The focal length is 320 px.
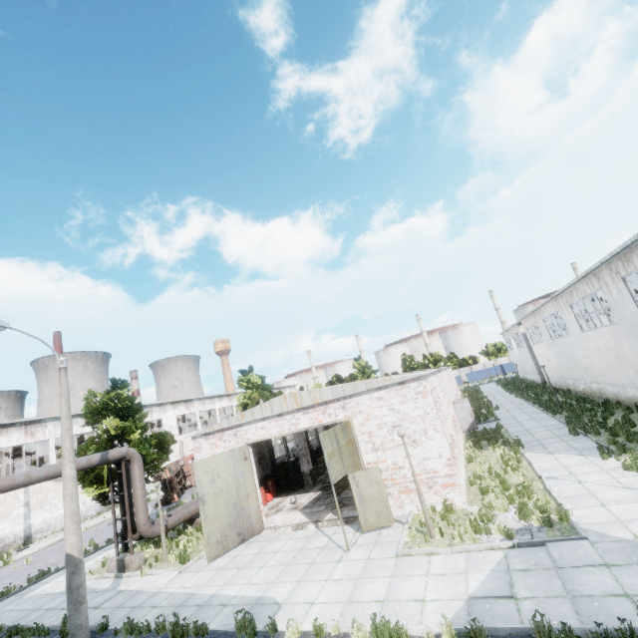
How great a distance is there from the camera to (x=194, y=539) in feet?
50.0

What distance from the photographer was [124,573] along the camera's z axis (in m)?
14.0

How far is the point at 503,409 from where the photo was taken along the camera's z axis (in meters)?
29.8

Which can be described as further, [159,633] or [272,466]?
[272,466]

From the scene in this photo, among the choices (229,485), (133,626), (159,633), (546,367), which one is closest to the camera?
(159,633)

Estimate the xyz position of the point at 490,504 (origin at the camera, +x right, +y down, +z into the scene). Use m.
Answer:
(5.79, 6.27, 10.75)

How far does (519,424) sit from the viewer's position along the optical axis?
2238 cm

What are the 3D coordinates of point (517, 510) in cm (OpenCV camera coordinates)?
(608, 587, 976)

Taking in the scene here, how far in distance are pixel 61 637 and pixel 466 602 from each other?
1254 cm

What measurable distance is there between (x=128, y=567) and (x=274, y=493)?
8.19 m

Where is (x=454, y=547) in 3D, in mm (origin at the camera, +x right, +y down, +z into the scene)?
(3884, 6578, 9172)

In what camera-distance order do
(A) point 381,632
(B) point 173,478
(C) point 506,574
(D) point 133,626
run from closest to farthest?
(A) point 381,632
(C) point 506,574
(D) point 133,626
(B) point 173,478

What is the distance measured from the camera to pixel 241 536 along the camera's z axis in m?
14.1

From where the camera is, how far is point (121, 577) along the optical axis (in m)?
14.0

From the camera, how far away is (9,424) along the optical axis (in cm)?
2706

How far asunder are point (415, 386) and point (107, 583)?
51.4 feet

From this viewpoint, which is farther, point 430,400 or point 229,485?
point 229,485

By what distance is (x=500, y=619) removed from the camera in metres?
6.46

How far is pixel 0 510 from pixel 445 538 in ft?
110

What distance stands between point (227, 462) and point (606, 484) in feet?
47.6

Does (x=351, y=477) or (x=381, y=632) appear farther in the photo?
(x=351, y=477)

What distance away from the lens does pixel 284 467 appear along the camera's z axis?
21578 mm

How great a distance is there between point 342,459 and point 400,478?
102 inches
